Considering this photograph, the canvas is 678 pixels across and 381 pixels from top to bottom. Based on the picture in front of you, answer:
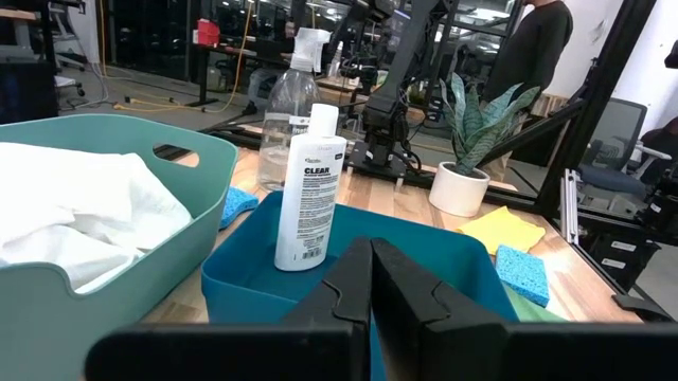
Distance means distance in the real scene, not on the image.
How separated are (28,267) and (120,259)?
3.81 inches

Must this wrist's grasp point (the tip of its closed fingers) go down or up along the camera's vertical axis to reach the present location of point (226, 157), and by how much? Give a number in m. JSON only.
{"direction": "up", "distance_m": 0.060}

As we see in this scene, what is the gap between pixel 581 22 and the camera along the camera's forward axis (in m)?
3.645

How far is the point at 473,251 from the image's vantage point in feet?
1.294

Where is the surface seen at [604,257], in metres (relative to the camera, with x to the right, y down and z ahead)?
(0.564, 0.136, 0.728)

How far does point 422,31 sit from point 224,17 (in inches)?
154.26

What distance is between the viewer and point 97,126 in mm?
378

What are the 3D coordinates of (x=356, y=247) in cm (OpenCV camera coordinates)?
(0.4, 1.5, 9.6)

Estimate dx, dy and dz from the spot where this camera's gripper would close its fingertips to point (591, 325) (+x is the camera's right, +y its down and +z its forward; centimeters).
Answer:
(1.6, -0.5, -7.4)

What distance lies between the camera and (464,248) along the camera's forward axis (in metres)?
0.401

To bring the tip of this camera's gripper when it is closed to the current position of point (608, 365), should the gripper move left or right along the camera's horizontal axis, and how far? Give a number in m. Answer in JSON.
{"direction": "right", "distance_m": 0.018}

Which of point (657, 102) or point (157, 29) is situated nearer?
point (657, 102)

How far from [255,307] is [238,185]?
1.141 ft

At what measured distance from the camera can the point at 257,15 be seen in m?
3.804

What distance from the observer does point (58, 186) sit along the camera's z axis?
26.4 centimetres

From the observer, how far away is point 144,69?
452.7cm

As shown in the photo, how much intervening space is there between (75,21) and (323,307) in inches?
203.35

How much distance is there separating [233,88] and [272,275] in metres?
4.256

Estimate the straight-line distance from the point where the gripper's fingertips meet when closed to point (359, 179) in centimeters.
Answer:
60.4

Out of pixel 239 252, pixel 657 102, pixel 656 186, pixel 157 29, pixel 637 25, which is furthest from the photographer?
pixel 157 29

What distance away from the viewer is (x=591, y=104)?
649 millimetres

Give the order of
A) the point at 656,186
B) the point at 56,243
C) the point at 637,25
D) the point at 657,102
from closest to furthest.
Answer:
1. the point at 56,243
2. the point at 637,25
3. the point at 656,186
4. the point at 657,102

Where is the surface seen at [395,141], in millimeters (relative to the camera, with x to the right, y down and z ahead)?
(112, -110, 709)

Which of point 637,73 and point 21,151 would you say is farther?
point 637,73

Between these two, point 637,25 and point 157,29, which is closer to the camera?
point 637,25

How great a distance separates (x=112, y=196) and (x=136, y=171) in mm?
56

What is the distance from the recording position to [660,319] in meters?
0.428
